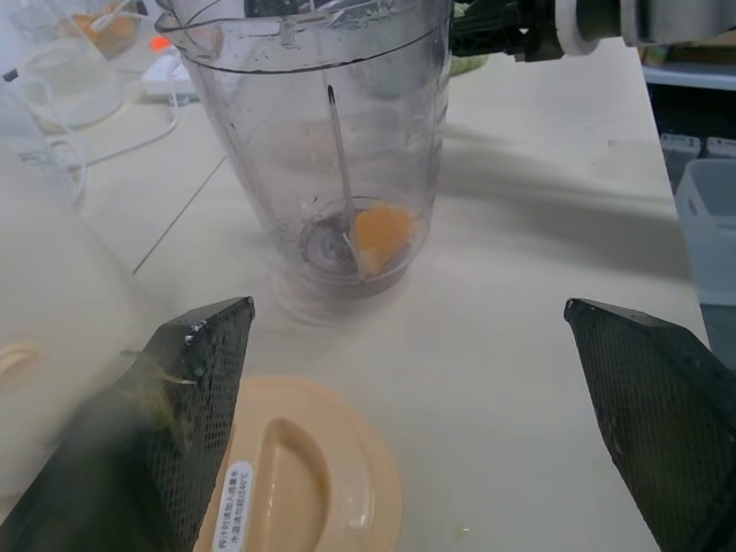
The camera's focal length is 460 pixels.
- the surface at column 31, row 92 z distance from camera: 47.0 centimeters
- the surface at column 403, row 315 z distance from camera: 28.0 centimeters
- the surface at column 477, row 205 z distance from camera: 34.0 centimeters
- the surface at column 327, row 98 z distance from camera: 16.7 centimeters
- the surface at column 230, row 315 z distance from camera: 8.8 centimeters
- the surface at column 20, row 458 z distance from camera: 20.8 centimeters
